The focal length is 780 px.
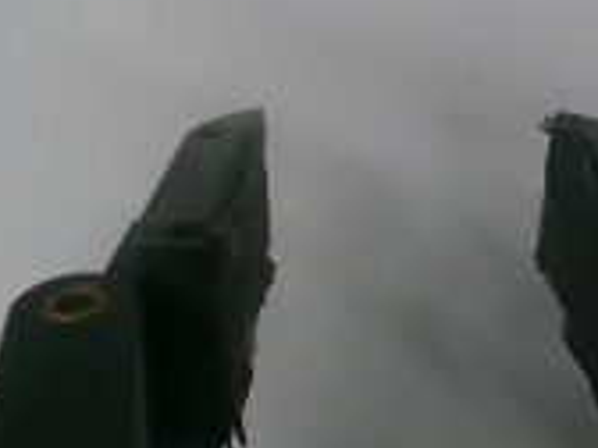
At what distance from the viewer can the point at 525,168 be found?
0.496 feet

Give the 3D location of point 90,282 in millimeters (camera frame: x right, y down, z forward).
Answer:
(-20, 5, 77)

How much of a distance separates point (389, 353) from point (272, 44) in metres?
0.072

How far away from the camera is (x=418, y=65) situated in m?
0.162

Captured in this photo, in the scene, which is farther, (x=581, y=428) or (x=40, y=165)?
(x=40, y=165)

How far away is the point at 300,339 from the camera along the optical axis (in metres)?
0.148

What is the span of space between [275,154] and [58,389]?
103 mm

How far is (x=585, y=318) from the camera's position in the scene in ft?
0.295

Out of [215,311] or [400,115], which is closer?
[215,311]

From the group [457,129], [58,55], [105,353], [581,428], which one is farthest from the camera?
[58,55]

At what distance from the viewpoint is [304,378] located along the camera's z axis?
0.478ft

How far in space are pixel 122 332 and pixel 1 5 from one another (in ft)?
0.471

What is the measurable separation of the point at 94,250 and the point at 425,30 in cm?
8.4

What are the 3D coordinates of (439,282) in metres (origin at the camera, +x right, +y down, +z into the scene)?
(0.027, 0.011, 0.147)

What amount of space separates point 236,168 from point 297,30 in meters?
0.088

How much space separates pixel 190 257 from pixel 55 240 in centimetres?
9.5

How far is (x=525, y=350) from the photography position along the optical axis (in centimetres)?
14.0

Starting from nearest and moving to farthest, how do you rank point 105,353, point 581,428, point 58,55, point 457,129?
1. point 105,353
2. point 581,428
3. point 457,129
4. point 58,55

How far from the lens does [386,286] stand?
148 millimetres

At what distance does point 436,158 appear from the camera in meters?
0.155

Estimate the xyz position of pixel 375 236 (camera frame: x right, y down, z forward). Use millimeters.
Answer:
(15, 2, 152)

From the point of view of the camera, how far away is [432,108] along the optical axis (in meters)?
0.159

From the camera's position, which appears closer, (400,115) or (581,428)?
(581,428)
